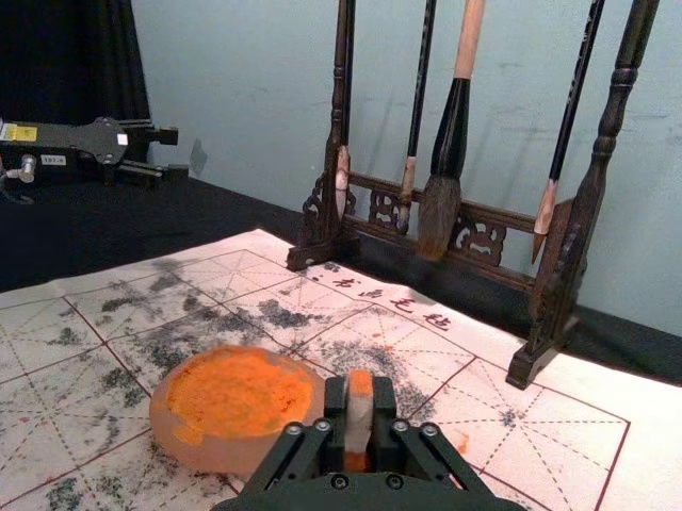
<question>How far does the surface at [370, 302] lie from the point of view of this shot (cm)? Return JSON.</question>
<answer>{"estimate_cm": 38.4}</answer>
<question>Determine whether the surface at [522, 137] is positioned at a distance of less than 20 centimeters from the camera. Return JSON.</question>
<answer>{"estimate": false}</answer>
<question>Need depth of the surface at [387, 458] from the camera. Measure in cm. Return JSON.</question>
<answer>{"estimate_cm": 13.0}</answer>
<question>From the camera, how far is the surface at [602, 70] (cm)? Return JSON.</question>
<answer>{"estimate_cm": 36.3}</answer>
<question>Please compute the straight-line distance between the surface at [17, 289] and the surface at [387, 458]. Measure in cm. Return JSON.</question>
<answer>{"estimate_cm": 40.0}</answer>
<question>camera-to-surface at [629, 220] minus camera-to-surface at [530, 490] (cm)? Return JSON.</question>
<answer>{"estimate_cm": 16.0}</answer>
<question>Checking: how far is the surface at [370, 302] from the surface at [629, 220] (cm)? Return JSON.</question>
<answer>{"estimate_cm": 24.2}</answer>
